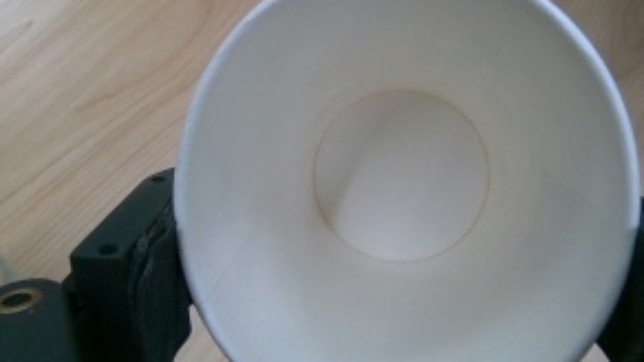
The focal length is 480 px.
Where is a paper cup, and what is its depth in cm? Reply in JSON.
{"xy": [409, 197], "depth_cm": 12.5}
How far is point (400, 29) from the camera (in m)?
0.094
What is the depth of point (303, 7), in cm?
8.4
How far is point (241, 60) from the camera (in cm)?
8.4
